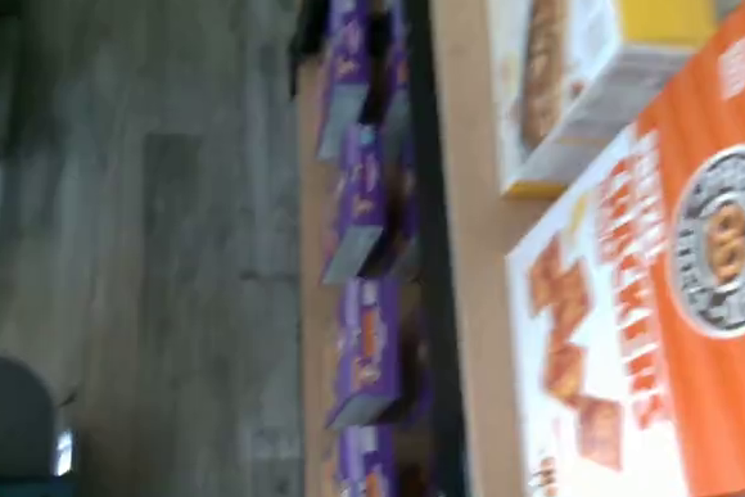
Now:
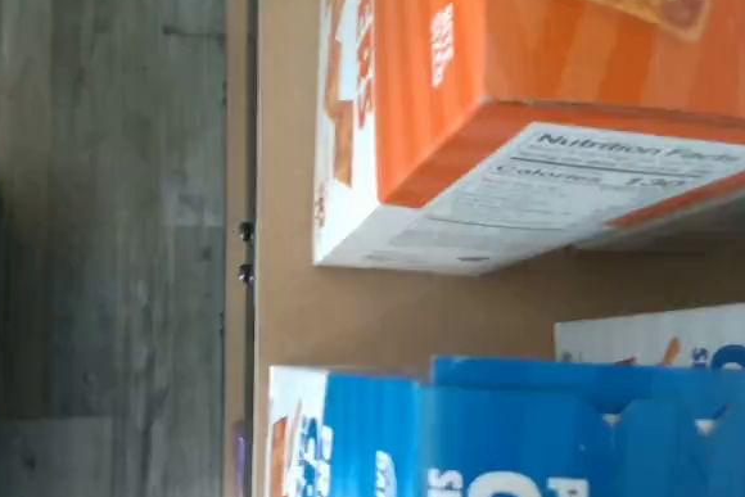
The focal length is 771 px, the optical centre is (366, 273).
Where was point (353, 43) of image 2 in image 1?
[616, 356]
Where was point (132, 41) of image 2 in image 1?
[213, 290]
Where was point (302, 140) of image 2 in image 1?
[508, 414]
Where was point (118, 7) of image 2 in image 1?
[201, 260]
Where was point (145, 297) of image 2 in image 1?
out of view
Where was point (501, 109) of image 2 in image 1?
out of view
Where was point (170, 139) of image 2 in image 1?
[247, 377]
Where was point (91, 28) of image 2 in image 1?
[176, 280]
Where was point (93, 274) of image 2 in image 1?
out of view
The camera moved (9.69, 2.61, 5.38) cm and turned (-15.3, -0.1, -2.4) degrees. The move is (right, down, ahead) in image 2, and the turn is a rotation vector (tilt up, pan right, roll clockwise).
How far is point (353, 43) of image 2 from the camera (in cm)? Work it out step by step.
In image 1: (616, 356)
Lens distortion: small
Without the rotation = (616, 356) rotated by (15.3, 0.1, 2.4) degrees = (619, 159)
Parallax in x = 619 − 353 = 266 px
Pixels from centre = 619 − 366 = 253 px
Depth = (focal length × move right − pixels from centre × move ahead) ÷ parallax = (771 × 9.69 − 253 × 5.38) ÷ 266 = (7470.99 − 1361.14) ÷ 266 = 6109.85 ÷ 266 = 23.0 cm
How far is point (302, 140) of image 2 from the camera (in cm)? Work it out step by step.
In image 1: (508, 414)
Lens distortion: small
Without the rotation = (508, 414) rotated by (15.3, 0.1, 2.4) degrees = (506, 212)
Parallax in x = 506 − 302 = 204 px
Pixels from centre = 506 − 366 = 140 px
Depth = (focal length × move right − pixels from centre × move ahead) ÷ parallax = (771 × 9.69 − 140 × 5.38) ÷ 204 = (7470.99 − 753.2) ÷ 204 = 6717.79 ÷ 204 = 32.9 cm
